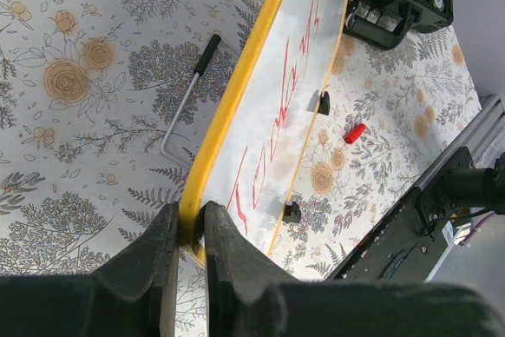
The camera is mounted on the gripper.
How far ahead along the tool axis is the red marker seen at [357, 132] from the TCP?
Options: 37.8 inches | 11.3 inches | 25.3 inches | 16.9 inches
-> 11.3 inches
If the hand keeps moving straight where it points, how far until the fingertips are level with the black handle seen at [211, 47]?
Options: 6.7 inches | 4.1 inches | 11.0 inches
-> 11.0 inches
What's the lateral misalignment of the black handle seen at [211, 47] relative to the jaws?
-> 0.5 inches right
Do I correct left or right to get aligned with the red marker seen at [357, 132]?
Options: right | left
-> right
